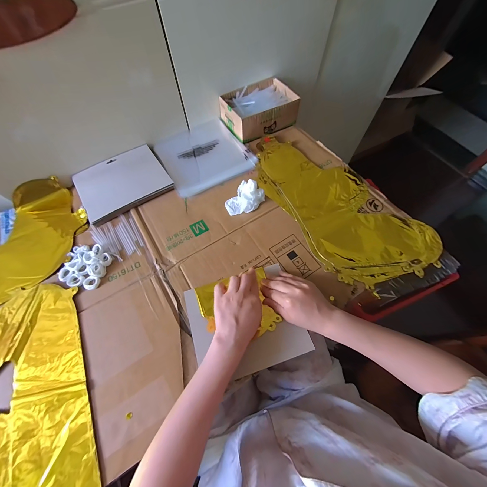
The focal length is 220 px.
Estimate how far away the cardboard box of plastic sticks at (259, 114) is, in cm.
59.8
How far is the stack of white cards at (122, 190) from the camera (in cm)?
51.8
